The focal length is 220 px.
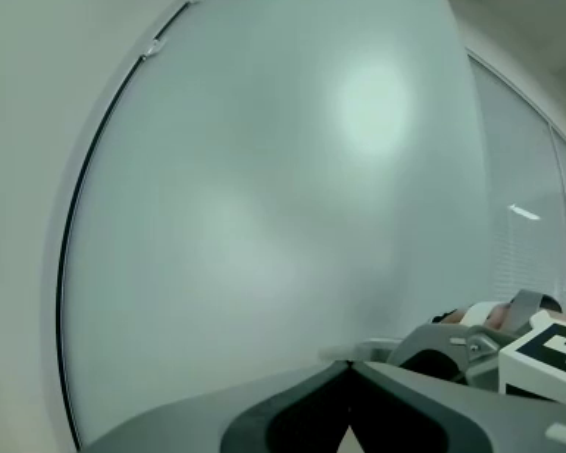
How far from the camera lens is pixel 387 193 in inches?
21.26

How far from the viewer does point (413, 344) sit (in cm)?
15.1

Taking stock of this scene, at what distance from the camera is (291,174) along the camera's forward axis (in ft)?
1.758

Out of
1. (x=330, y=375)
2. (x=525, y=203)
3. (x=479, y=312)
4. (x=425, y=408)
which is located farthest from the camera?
(x=525, y=203)

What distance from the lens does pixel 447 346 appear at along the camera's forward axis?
0.121m

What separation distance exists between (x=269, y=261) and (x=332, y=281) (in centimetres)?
14.9

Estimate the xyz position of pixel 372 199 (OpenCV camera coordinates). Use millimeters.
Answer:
(224, -75, 535)

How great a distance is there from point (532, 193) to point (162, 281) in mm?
1374

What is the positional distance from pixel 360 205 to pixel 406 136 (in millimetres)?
282

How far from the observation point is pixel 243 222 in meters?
0.504

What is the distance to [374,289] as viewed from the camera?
48.3 centimetres

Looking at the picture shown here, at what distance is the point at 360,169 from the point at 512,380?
0.553 metres

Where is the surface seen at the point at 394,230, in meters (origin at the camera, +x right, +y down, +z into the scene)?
(0.282, 0.004, 0.518)

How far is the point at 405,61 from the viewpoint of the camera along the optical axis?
0.648 meters

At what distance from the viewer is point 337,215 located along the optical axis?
0.520 m

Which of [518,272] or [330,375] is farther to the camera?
[518,272]

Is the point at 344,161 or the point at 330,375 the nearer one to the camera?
the point at 330,375

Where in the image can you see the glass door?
[290, 180]
